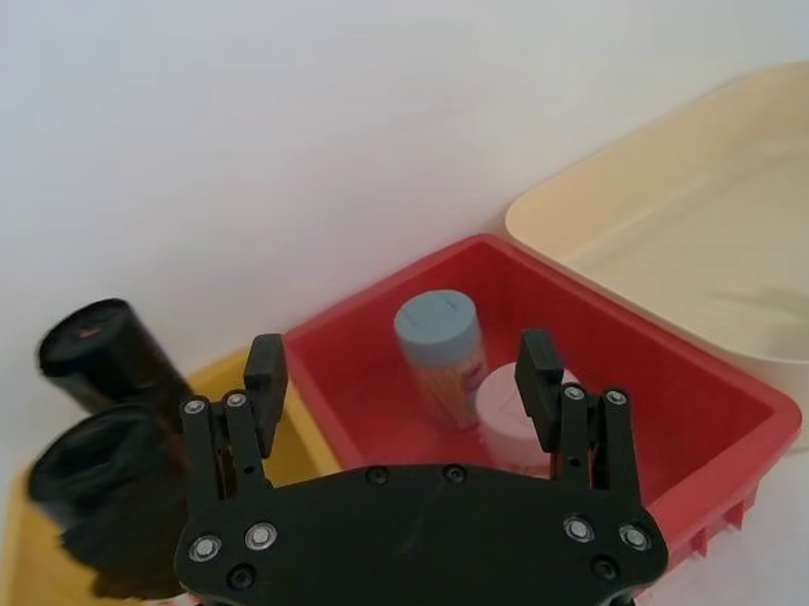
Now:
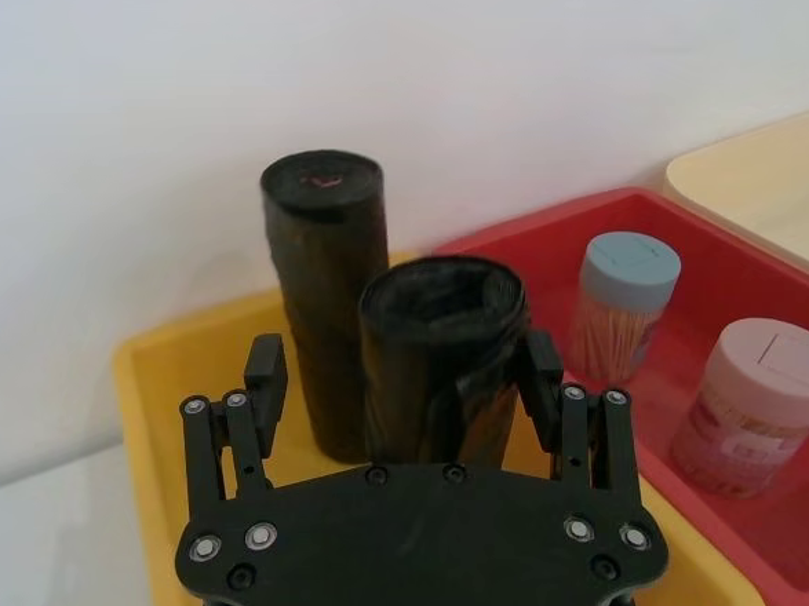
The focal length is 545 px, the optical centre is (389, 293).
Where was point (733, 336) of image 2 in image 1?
[492, 384]
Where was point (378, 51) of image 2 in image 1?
[173, 195]
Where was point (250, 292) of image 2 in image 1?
hidden
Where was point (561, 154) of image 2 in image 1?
[399, 223]
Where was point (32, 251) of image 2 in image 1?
out of view
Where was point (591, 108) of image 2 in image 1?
[411, 178]
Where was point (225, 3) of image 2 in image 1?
[23, 200]
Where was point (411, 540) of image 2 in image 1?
on the gripper
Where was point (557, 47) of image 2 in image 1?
[348, 142]
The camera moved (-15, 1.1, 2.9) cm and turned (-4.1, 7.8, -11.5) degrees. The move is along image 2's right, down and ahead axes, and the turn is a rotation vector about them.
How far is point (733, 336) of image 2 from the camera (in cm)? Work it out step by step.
Match in image 1: (492, 384)
Lens distortion: small
Corrected for the turn = (492, 384) rotated by (4.1, -7.8, 11.5) degrees = (401, 354)
Parallax in x = 401 - 733 = -332 px
Pixels from centre = 401 - 389 = 12 px
Depth = (focal length * move right - pixels from centre * move ahead) / parallax = (545 * (-15) - 12 * 2.9) / (-332) = (-8175 - 34.8) / (-332) = -8209.8 / (-332) = 24.7 cm
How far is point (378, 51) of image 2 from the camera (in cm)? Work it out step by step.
Match in image 1: (173, 195)
Lens distortion: small
Corrected for the turn = (173, 195) rotated by (4.1, -7.8, 11.5) degrees = (108, 94)
Parallax in x = 108 - 378 = -270 px
Pixels from centre = 108 - 389 = -281 px
Depth = (focal length * move right - pixels from centre * move ahead) / parallax = (545 * (-15) - (-281) * 2.9) / (-270) = (-8175 - (-814.9)) / (-270) = -7360.1 / (-270) = 27.3 cm
